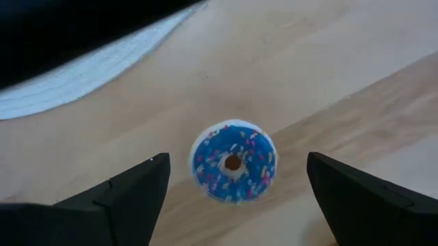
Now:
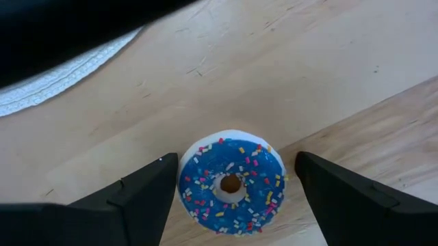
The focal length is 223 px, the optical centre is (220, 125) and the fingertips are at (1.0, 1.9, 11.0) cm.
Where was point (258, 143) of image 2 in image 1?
[254, 129]
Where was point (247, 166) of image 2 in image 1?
[246, 146]
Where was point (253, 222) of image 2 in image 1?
[252, 190]
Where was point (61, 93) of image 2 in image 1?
[88, 93]
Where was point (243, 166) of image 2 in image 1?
[243, 146]
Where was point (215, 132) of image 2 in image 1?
[220, 122]
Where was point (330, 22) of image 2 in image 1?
[303, 40]
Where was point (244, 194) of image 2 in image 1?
[244, 169]
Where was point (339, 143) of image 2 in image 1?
[316, 130]
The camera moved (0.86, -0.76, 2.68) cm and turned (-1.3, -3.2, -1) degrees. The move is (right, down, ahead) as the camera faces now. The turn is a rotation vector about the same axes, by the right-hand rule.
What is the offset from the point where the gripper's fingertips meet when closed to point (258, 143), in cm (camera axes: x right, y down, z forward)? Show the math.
In image 1: (254, 129)
Lens distortion: small
With the camera's turn undone = (254, 129) rotated by (1.3, 3.2, 1) degrees = (267, 125)
Shift in y = 125 - 143 = -18 px
Pixels from centre = 125 - 125 = 0 px
Depth = (focal length * move down - pixels from centre * move ahead) / shift = (223 * (-0.76) - 0 * 2.68) / (-18) = (-169.48 - 0) / (-18) = -169.48 / (-18) = 9.4 cm
Right of the camera = (x - centre x) * depth / focal length = (258 - 220) * 9.4 / 223 = 1.6 cm
Down from the camera = (y - centre y) * depth / focal length = (143 - 125) * 9.4 / 223 = 0.8 cm
From the fingertips = (right, down, depth) - fingertips = (1.6, 0.8, 9.4) - (1.0, 1.9, 11.0) = (0.6, -1.1, -1.6) cm
Between the fingers? maybe
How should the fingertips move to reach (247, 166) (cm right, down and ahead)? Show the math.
In image 1: (246, 146)
Lens distortion: small
With the camera's turn undone = (246, 146) rotated by (1.3, 3.2, 1) degrees = (258, 142)
Shift in y = 142 - 166 = -24 px
Pixels from centre = 142 - 125 = 17 px
Depth = (focal length * move down - pixels from centre * move ahead) / shift = (223 * (-0.76) - 17 * 2.68) / (-24) = (-169.48 - 45.56) / (-24) = -215.04 / (-24) = 9.0 cm
Right of the camera = (x - centre x) * depth / focal length = (247 - 220) * 9.0 / 223 = 1.1 cm
Down from the camera = (y - centre y) * depth / focal length = (166 - 125) * 9.0 / 223 = 1.7 cm
From the fingertips = (right, down, depth) - fingertips = (1.1, 1.7, 9.0) - (1.0, 1.9, 11.0) = (0.1, -0.2, -2.0) cm
Between the fingers? yes
